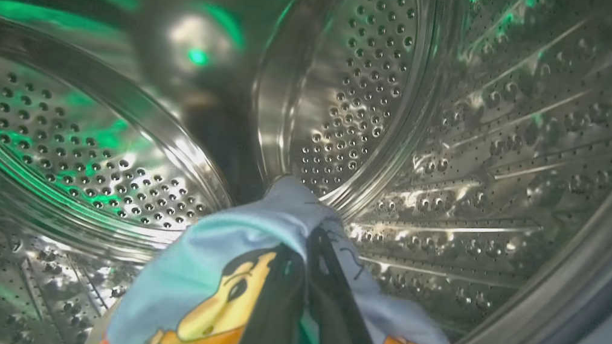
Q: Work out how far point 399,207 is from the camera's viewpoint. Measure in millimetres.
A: Depth: 307 millimetres.
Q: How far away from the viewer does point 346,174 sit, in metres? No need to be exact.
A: Maybe 0.35 metres.
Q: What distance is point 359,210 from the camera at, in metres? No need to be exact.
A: About 0.35 metres.
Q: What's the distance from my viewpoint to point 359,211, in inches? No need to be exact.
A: About 14 inches.
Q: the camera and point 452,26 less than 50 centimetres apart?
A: Yes
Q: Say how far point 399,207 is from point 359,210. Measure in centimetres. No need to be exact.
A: Best guess: 6 centimetres.
